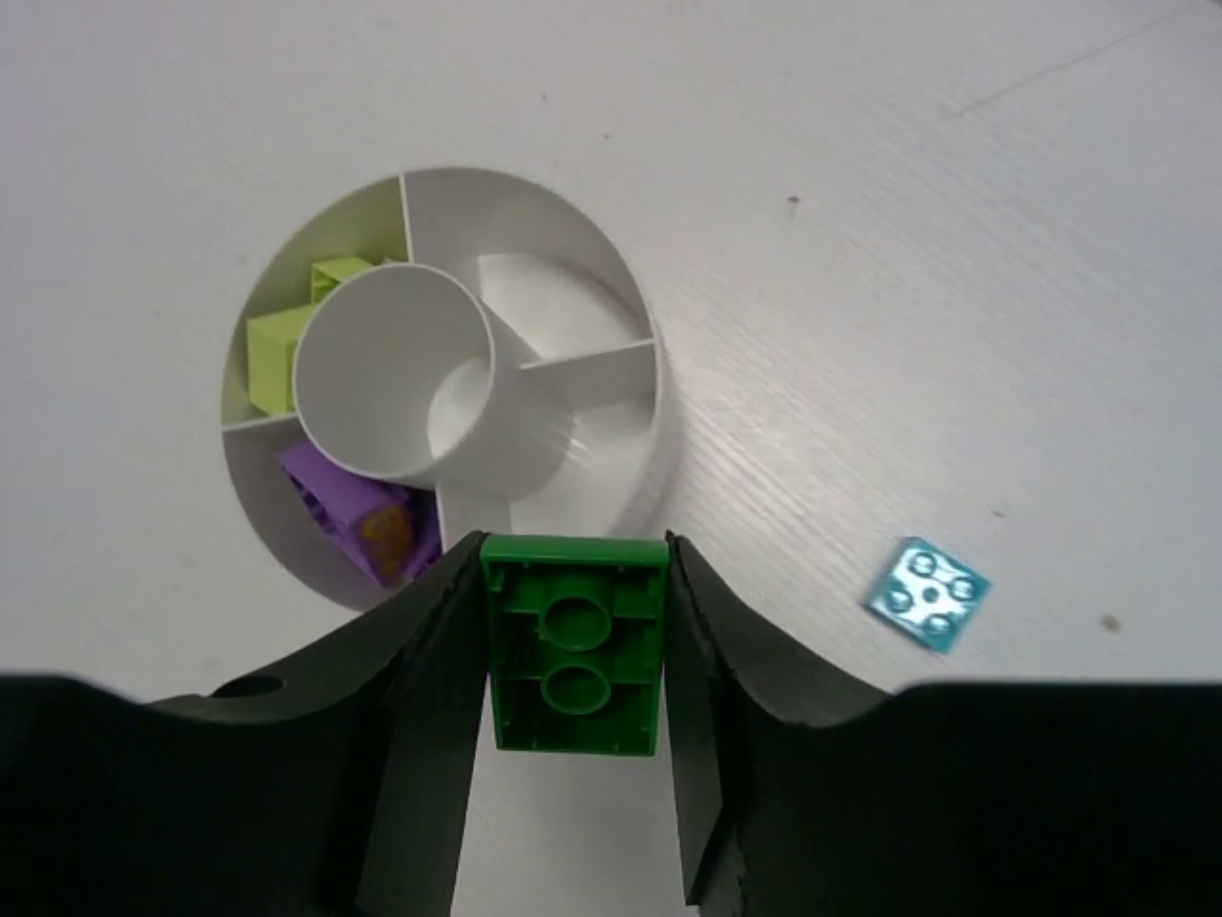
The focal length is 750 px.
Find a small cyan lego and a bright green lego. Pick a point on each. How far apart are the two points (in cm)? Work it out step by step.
Small cyan lego: at (927, 593), depth ≈ 27.2 cm
Bright green lego: at (575, 602), depth ≈ 13.9 cm
Gap in the image plane ≈ 12.4 cm
Depth gap = 27.2 − 13.9 = 13.3 cm
Straight-line distance = √(gap in the image plane² + depth gap²) = √(12.4² + 13.3²) = 18.2 cm
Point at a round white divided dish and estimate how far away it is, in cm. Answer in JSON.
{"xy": [545, 415], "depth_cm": 24.7}
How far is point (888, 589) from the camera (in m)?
0.275
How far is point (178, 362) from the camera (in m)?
0.360
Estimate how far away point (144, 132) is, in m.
0.380
